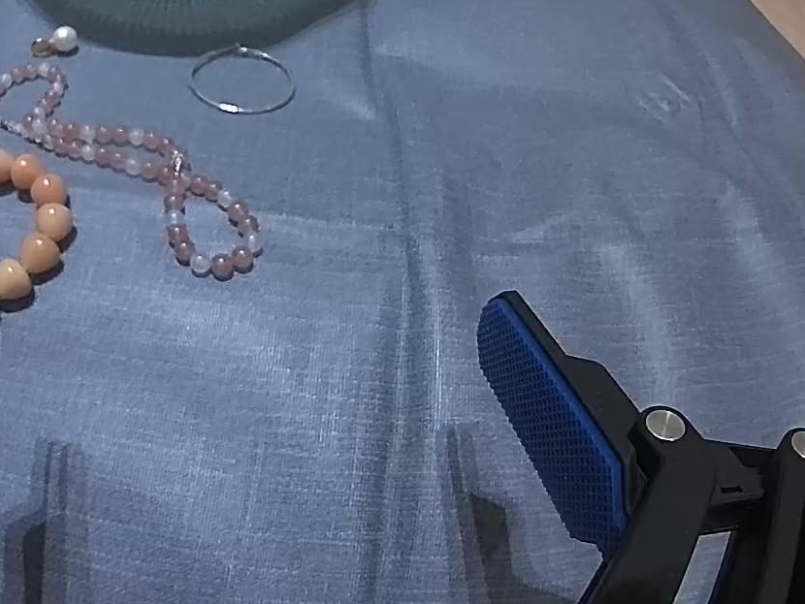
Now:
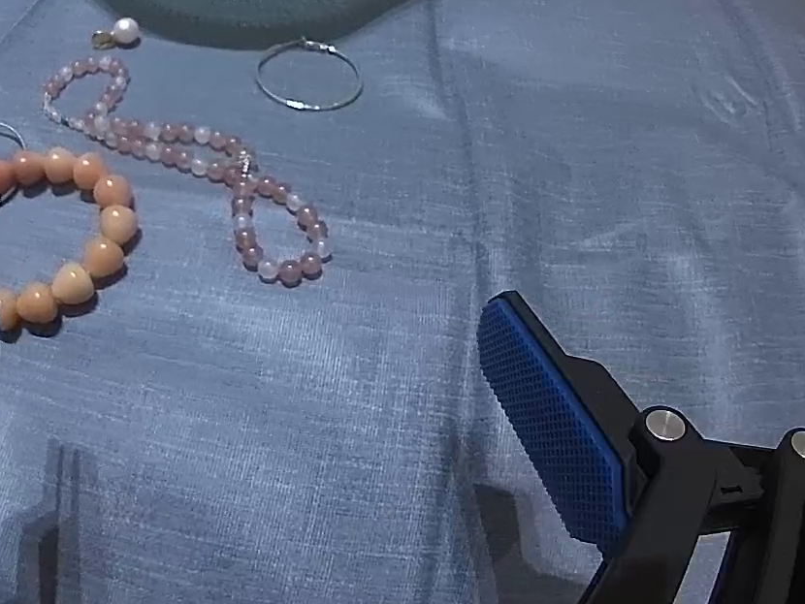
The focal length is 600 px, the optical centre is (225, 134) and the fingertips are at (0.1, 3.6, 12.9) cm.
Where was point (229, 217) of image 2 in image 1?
[161, 214]
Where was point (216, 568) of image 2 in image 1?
[158, 558]
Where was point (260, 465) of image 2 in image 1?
[196, 455]
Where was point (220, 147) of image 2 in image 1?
[154, 148]
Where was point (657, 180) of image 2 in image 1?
[589, 175]
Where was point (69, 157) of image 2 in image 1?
[7, 158]
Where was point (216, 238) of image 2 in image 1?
[149, 235]
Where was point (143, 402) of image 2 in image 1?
[78, 395]
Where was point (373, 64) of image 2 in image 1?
[306, 69]
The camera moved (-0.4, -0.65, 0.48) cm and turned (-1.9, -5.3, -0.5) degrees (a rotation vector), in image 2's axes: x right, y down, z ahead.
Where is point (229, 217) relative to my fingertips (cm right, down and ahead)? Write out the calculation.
Same point in image 1: (161, 214)
Lens distortion: small
Without the rotation = (161, 214) rotated by (1.9, 5.3, 0.5) degrees = (216, 193)
Disparity in y = 193 - 217 = -24 px
Pixels from centre = 193 - 134 = 59 px
Depth = (focal length · move down - pixels from centre · move ahead) / disparity = (600 · (-0.65) - 59 · 0.48) / (-24) = (-390 - 28.32) / (-24) = -418.32 / (-24) = 17.4 cm
Right of the camera = (x - centre x) · depth / focal length = (229 - 225) · 17.4 / 600 = 0.1 cm
Down from the camera = (y - centre y) · depth / focal length = (217 - 134) · 17.4 / 600 = 2.4 cm
From the fingertips = (right, down, depth) - fingertips = (0.1, 2.4, 17.4) - (0.1, 3.6, 12.9) = (0.0, -1.2, 4.5) cm
Is that point where the fingertips would close? no
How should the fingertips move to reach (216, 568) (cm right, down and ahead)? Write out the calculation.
Same point in image 1: (158, 558)
Lens distortion: too large to triangulate
Depth ≈ 11.3 cm
Right of the camera ≈ -0.2 cm
Down from the camera ≈ 10.2 cm
From the fingertips = (right, down, depth) - fingertips = (-0.2, 10.2, 11.3) - (0.1, 3.6, 12.9) = (-0.3, 6.6, -1.6) cm
Is that point where the fingertips would close? no
